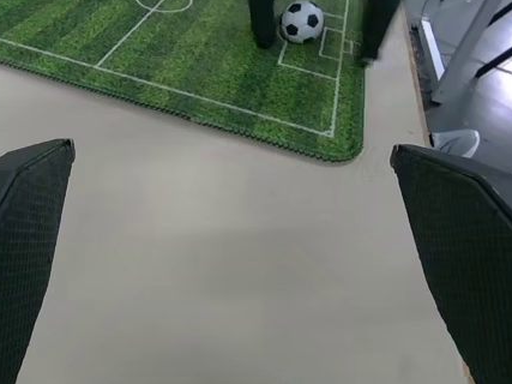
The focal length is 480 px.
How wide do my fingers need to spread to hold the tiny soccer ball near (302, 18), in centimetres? My estimate is 2.3 cm.
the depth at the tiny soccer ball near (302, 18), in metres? 0.253 m from the camera.
